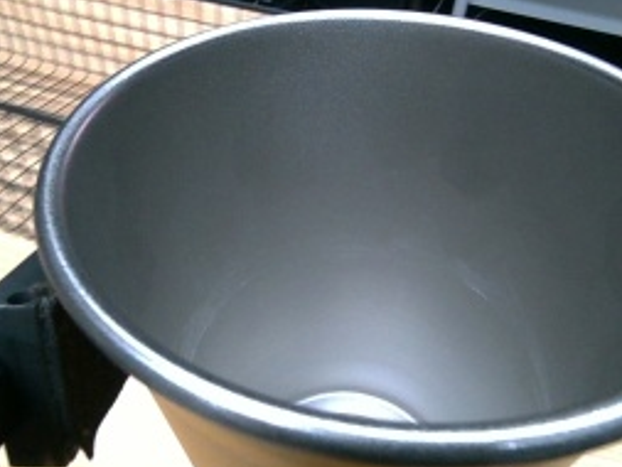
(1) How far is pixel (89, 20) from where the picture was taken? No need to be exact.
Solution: around 0.44m
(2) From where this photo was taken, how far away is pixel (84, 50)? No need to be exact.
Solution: around 0.39m
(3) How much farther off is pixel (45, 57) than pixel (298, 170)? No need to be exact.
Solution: around 0.27m
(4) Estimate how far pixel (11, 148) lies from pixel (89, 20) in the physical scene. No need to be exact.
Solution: around 0.19m
